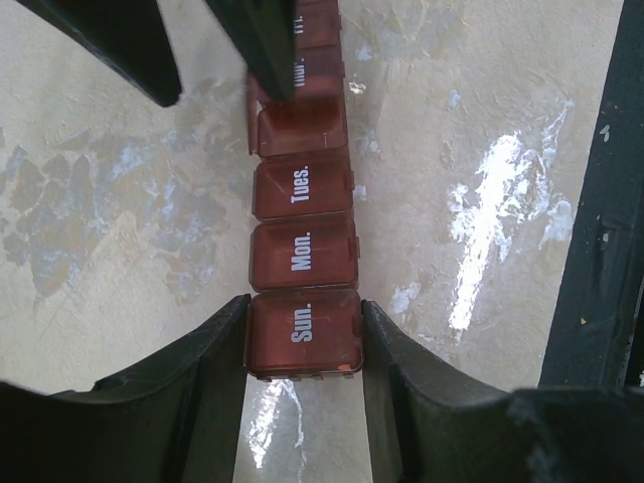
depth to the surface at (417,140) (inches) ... 8
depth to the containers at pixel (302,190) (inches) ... 6
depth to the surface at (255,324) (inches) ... 5
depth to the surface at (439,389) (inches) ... 3
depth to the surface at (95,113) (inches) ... 9
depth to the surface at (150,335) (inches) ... 8
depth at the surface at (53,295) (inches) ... 9
